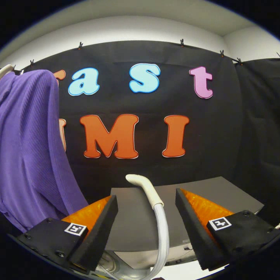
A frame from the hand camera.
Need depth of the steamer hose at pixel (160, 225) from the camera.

It's roughly 9.5 inches from the lens.

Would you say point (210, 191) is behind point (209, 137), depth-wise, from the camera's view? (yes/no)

no

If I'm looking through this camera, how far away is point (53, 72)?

The camera is 27.9 inches from point (53, 72).

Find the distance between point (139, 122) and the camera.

That's 31.9 inches.

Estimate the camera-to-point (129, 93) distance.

About 30.7 inches.

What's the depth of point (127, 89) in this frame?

30.4 inches or so.

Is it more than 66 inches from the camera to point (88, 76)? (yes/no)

no

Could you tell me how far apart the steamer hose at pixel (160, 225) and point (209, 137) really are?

About 32.4 inches.

